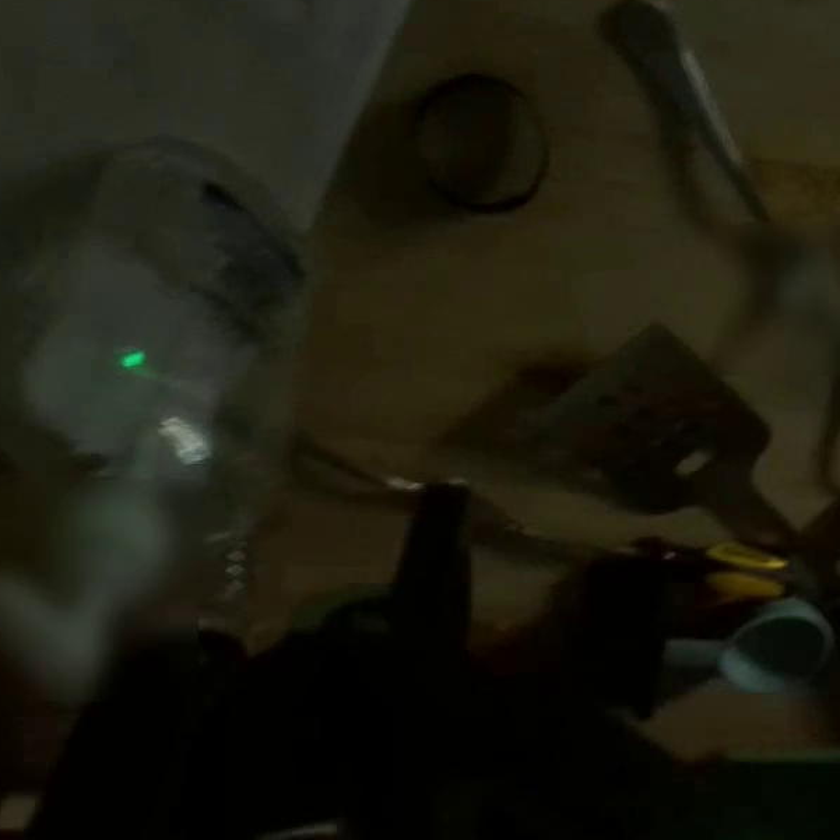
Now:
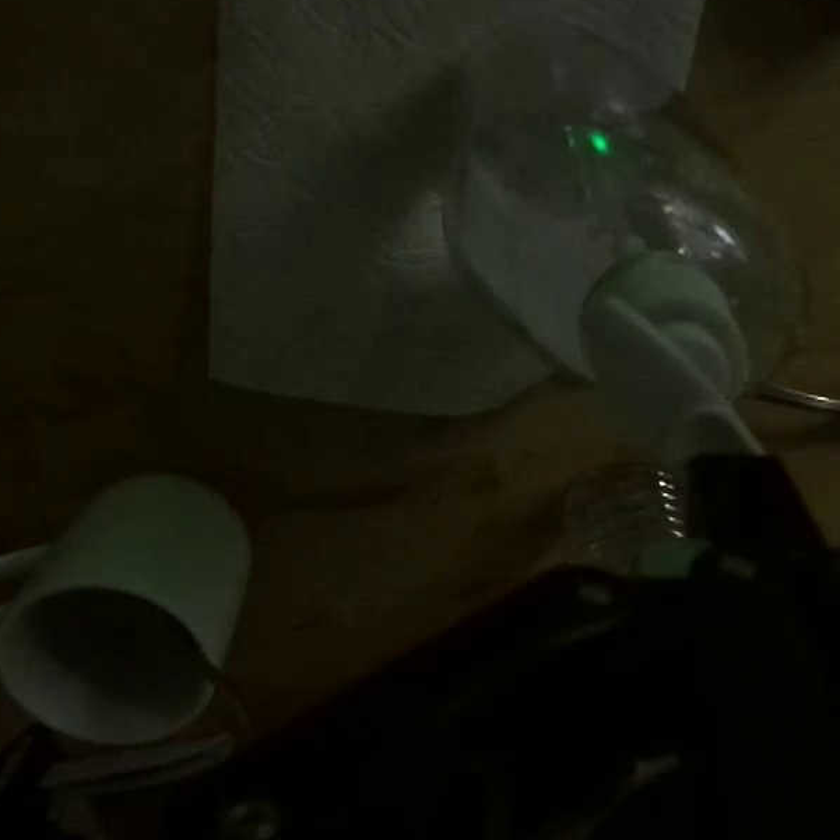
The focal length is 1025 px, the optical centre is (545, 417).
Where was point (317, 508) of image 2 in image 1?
out of view
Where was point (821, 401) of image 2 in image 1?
[386, 478]
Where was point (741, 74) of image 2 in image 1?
[360, 224]
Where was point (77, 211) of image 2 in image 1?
out of view
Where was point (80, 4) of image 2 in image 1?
out of view
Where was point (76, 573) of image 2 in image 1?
out of view
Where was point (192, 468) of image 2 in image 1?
out of view
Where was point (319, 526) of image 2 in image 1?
out of view
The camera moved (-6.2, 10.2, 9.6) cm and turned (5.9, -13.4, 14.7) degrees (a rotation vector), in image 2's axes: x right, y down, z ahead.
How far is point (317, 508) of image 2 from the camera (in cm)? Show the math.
Match in image 1: out of view, so can't triangulate
Estimated depth ≈ 47.6 cm
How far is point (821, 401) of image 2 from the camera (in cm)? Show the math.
Match in image 1: (386, 478)
Lens distortion: small
With the camera's turn undone = (386, 478) rotated by (-5.9, 13.4, -14.7) degrees = (659, 591)
Parallax in y = 591 − 401 = 190 px
Pixels from centre = 591 − 417 = 174 px
Depth = (focal length × move down − pixels from centre × move ahead) ÷ parallax = (1025 × 10.2 − 174 × 9.6) ÷ 190 = (10455 − 1670.4) ÷ 190 = 8784.6 ÷ 190 = 46.2 cm
